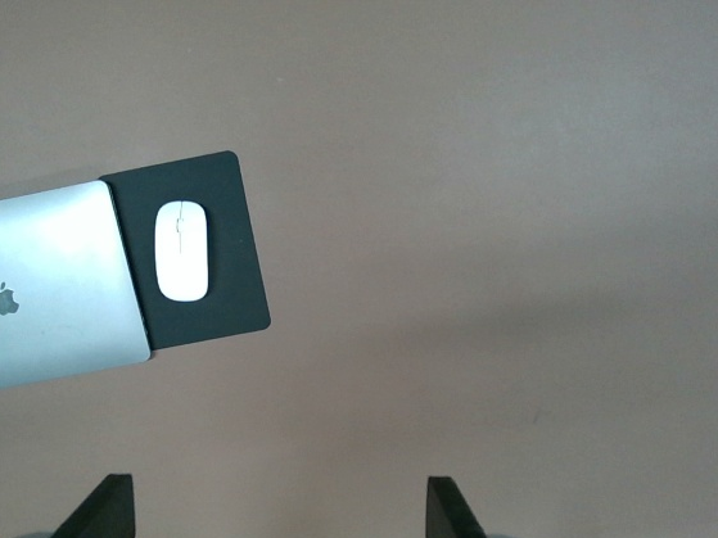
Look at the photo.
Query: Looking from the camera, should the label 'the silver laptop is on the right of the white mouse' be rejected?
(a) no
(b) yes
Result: b
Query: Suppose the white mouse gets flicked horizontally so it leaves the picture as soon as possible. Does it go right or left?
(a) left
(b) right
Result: a
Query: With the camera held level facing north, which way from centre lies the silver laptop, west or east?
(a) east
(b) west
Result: b
